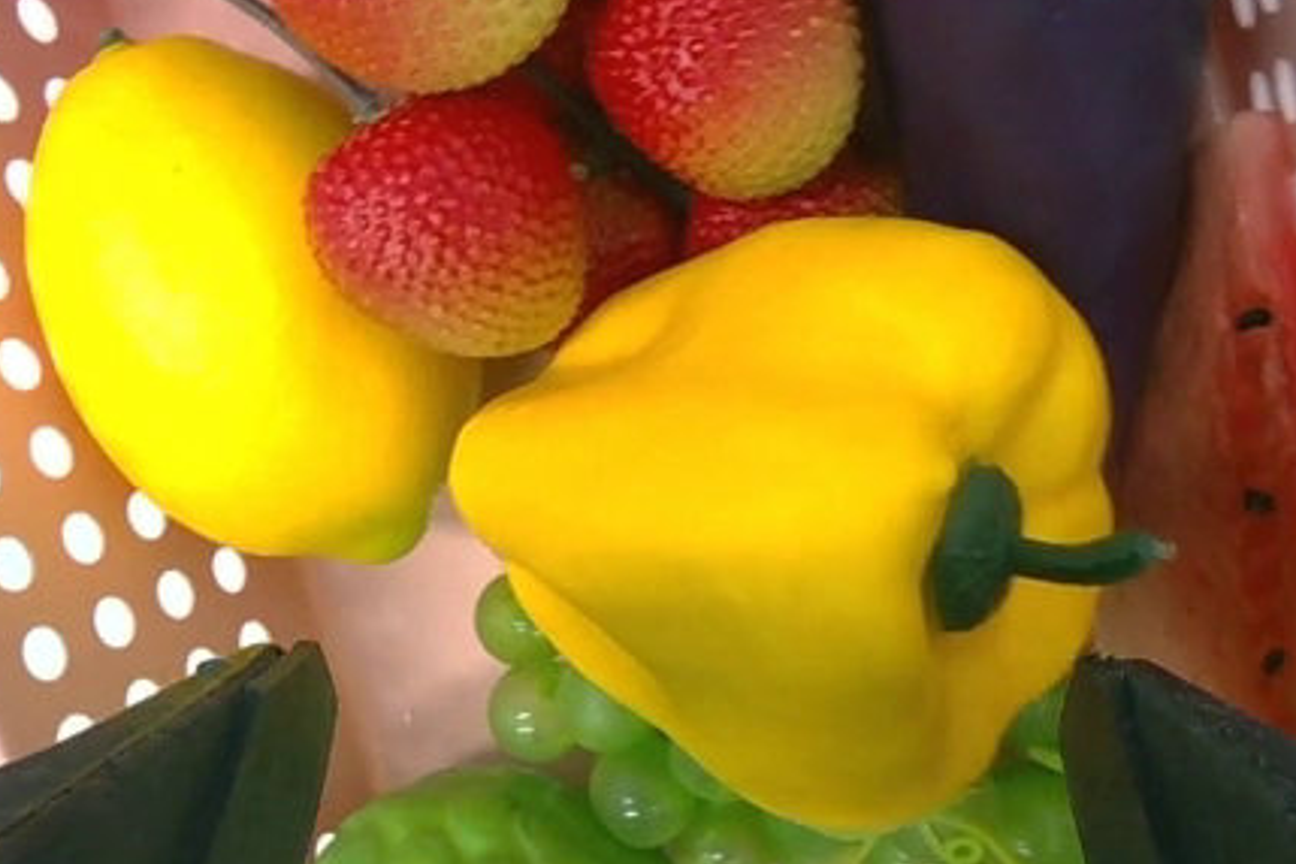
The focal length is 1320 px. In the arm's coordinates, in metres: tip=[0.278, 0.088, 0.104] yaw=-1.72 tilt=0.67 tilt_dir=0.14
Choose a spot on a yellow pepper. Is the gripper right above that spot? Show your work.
Yellow pepper: at (786, 496)
Spot straight below the gripper: (697, 660)
Gap right in the image ~ 0.010 m
Gap up in the image ~ 0.021 m
Image right, in the arm's axes = (cos(yaw), sin(yaw)) = (cos(-1.72), sin(-1.72)) = (-0.149, -0.989)
Image up, in the arm's axes = (-sin(yaw), cos(yaw)) = (0.989, -0.149)
Move = gap right * image right + gap up * image up = 0.010 * (-0.149, -0.989) + 0.021 * (0.989, -0.149) = (0.019, -0.013) m
Goal = tip + move = (0.278, 0.088) + (0.019, -0.013) = (0.297, 0.075) m
Distance to move = sqrt(0.019**2 + (-0.013)**2) = 0.023 m
Lined up (within 0.02 m)? 0.023 >= 0.02, so no
